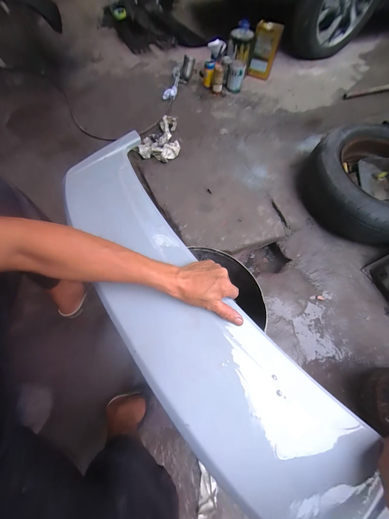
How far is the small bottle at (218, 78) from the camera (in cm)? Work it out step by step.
Opposite edges: (219, 63), (215, 93)
Real size ≈ 20.8 cm
Size in the image = sqrt((219 - 215)^2 + (93 - 63)^2) = 30 px
Focal length ≈ 190 px
Depth = focal length * real size / size in the image = 190 * 20.8 / 30 = 131.7 cm
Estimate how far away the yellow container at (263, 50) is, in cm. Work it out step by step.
Opposite edges: (272, 22), (255, 78)
Real size ≈ 40.3 cm
Size in the image = sqrt((272 - 255)^2 + (78 - 22)^2) = 59 px
Depth = focal length * real size / size in the image = 190 * 40.3 / 59 = 129.8 cm
